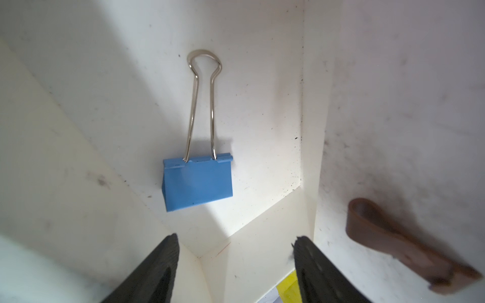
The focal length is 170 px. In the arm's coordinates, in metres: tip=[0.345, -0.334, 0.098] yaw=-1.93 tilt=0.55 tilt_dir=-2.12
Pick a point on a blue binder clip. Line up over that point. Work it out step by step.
Blue binder clip: at (197, 179)
Going straight down, the gripper lands at: (205, 186)
Gap right in the image ~ -0.005 m
Gap up in the image ~ 0.007 m
Image right, in the arm's axes = (cos(yaw), sin(yaw)) = (cos(-1.93), sin(-1.93)) = (-0.352, -0.936)
Image up, in the arm's axes = (-sin(yaw), cos(yaw)) = (0.936, -0.352)
Move = gap right * image right + gap up * image up = -0.005 * (-0.352, -0.936) + 0.007 * (0.936, -0.352) = (0.008, 0.002) m
New position = tip + move = (0.345, -0.334) + (0.008, 0.002) = (0.353, -0.332) m
Distance to move = sqrt(0.008**2 + 0.002**2) = 0.008 m
Lined up before moving (within 0.02 m)? 0.008 < 0.02, so yes
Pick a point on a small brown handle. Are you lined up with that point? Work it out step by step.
Small brown handle: at (371, 228)
Going straight down, the gripper lands at: (205, 186)
Gap right in the image ~ 0.043 m
Gap up in the image ~ 0.028 m (measured parallel to the ground, though from here the point appears below the landing spot)
Image right, in the arm's axes = (cos(yaw), sin(yaw)) = (cos(-1.93), sin(-1.93)) = (-0.352, -0.936)
Image up, in the arm's axes = (-sin(yaw), cos(yaw)) = (0.936, -0.352)
Move = gap right * image right + gap up * image up = 0.043 * (-0.352, -0.936) + 0.028 * (0.936, -0.352) = (0.011, -0.050) m
New position = tip + move = (0.345, -0.334) + (0.011, -0.050) = (0.356, -0.384) m
Distance to move = sqrt(0.011**2 + (-0.050)**2) = 0.051 m
Lined up (within 0.02 m)? 0.051 >= 0.02, so no
